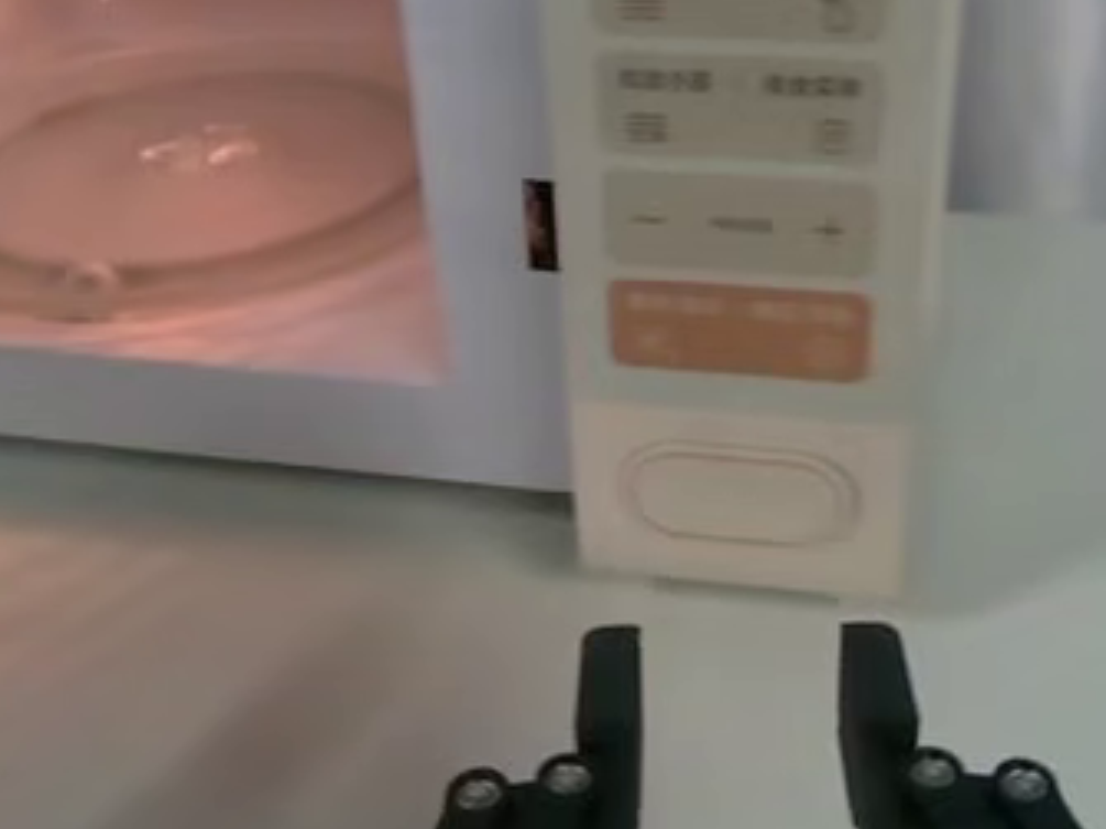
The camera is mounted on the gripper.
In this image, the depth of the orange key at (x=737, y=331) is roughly 11.4 inches.
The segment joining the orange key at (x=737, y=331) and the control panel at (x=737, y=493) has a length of 1.8 inches.
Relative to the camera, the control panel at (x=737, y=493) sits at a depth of 12.2 inches.
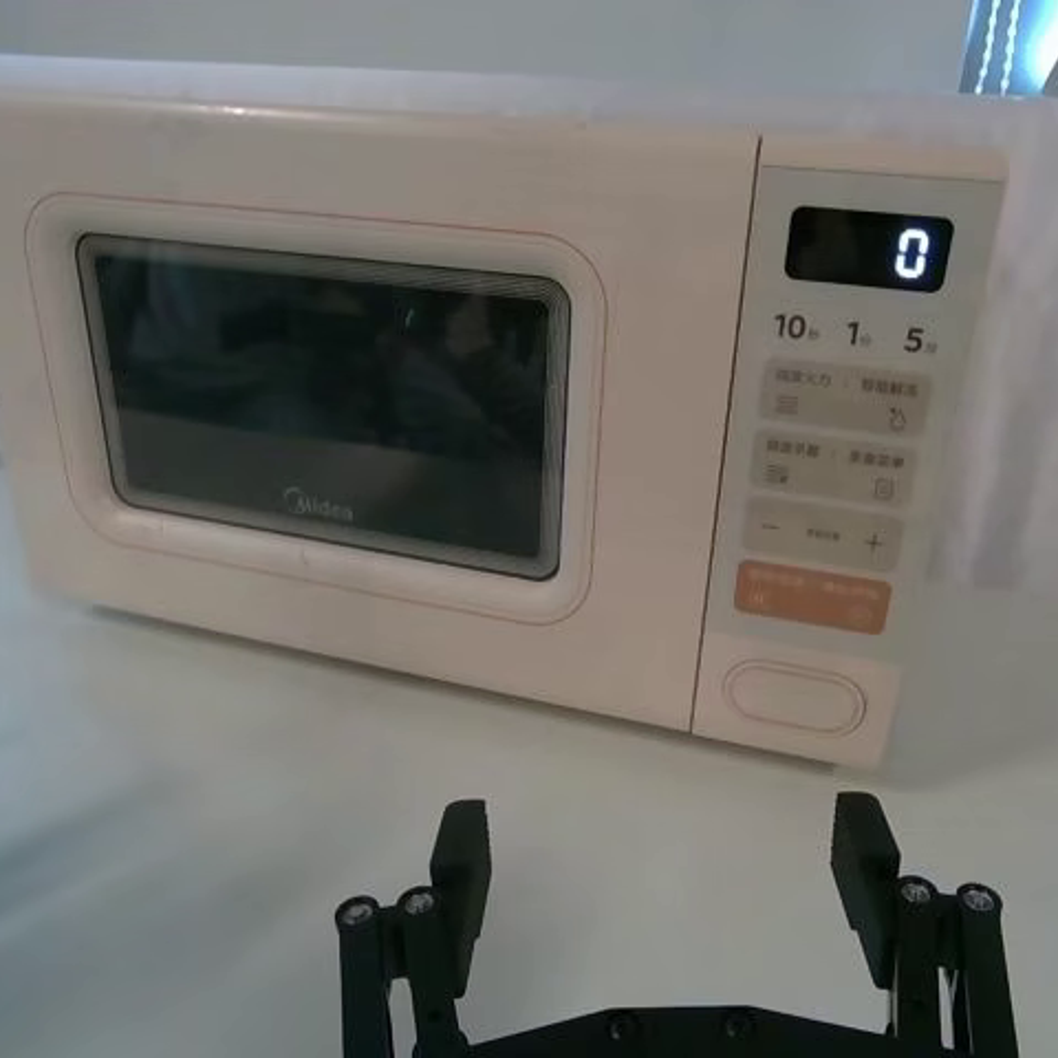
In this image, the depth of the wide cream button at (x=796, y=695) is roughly 13.9 inches.
